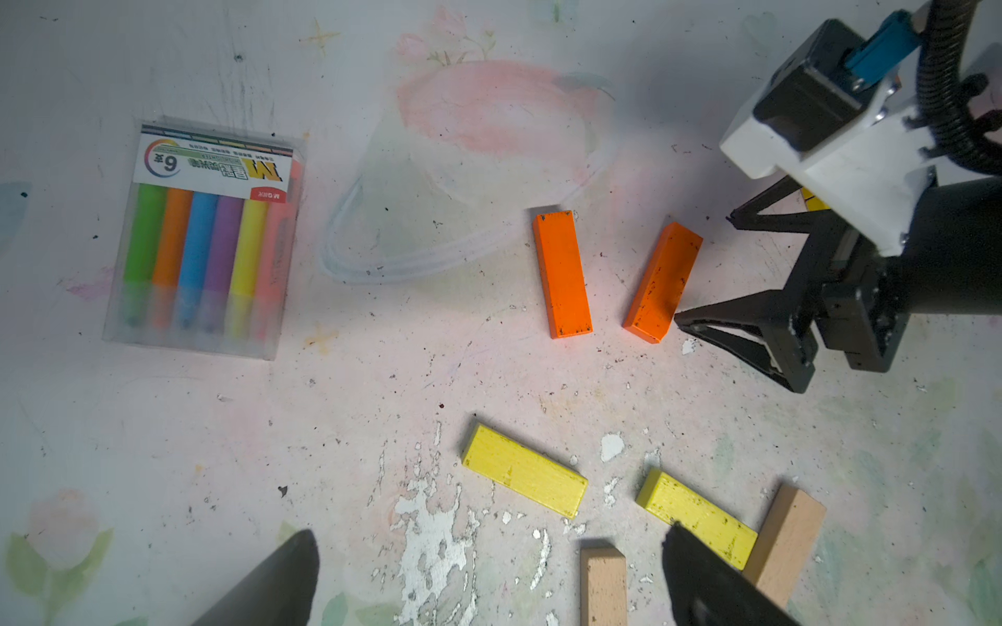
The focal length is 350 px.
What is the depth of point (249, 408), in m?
0.244
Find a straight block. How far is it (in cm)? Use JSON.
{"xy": [562, 274], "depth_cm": 26.2}
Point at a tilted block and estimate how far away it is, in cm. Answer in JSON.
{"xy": [661, 281], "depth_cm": 27.1}
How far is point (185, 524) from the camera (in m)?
0.234
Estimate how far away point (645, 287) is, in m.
0.271
